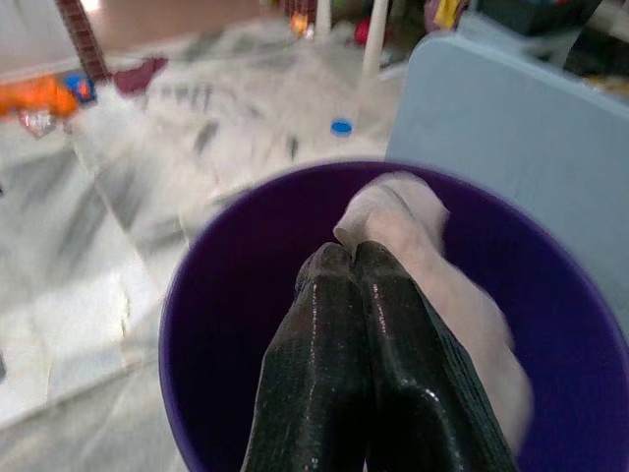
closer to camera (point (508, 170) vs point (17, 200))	point (508, 170)
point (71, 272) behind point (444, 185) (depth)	63.6 cm
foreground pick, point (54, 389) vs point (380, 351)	point (380, 351)
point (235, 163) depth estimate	119.2 cm
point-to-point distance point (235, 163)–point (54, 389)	71.0 cm
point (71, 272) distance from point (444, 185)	94.2 cm
